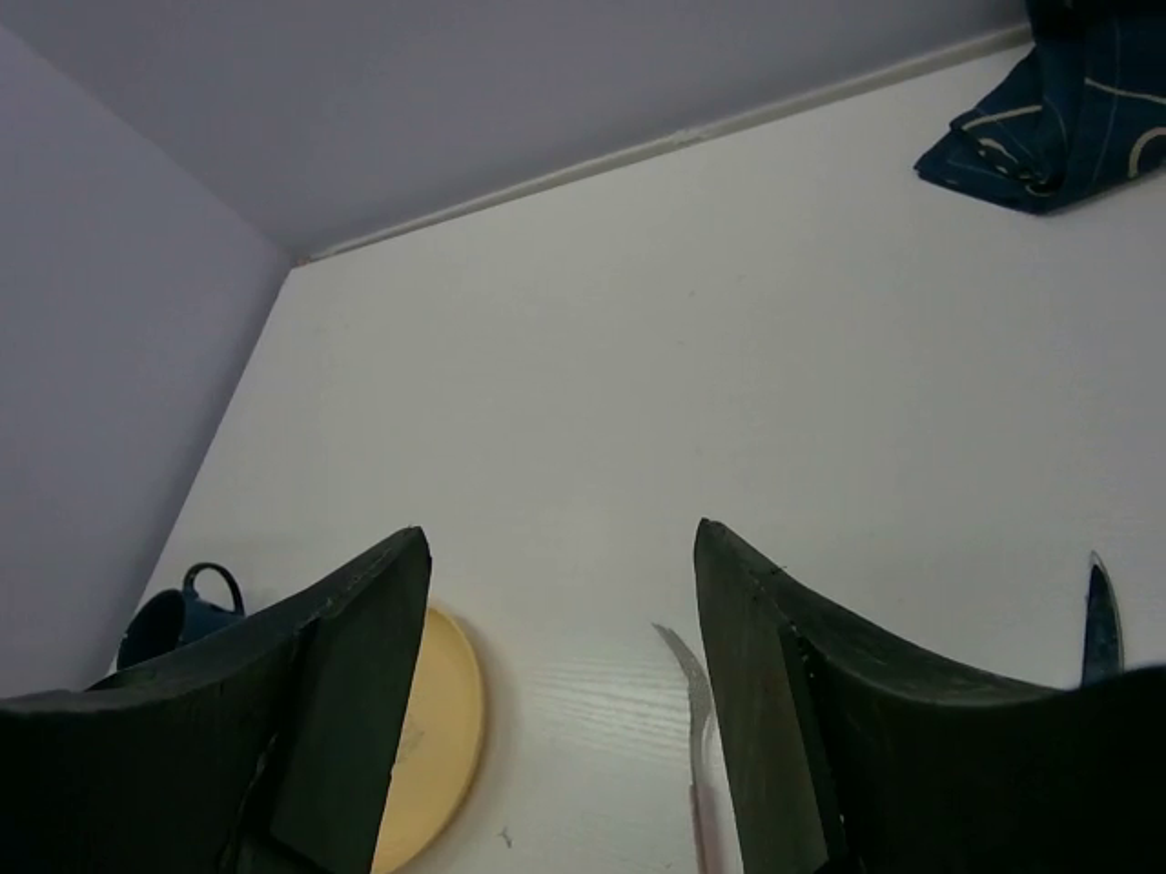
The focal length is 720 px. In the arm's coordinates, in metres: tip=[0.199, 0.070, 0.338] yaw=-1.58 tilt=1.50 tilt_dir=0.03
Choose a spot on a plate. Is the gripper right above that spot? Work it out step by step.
Plate: at (439, 751)
Going straight down, the gripper lands at: (879, 779)
Offset right in the image ≈ -0.295 m
Offset up in the image ≈ 0.047 m
Image right, in the arm's axes = (cos(yaw), sin(yaw)) = (cos(-1.58), sin(-1.58)) = (-0.009, -1.000)
Image up, in the arm's axes = (-sin(yaw), cos(yaw)) = (1.000, -0.009)
Move = offset right · image right + offset up · image up = -0.295 · (-0.009, -1.000) + 0.047 · (1.000, -0.009) = (0.050, 0.295) m
New position = tip + move = (0.199, 0.070) + (0.050, 0.295) = (0.249, 0.365) m
Length of the move = √(0.050² + 0.295²) = 0.299 m
Lined up (within 0.02 m)? 0.299 ≥ 0.02, so no
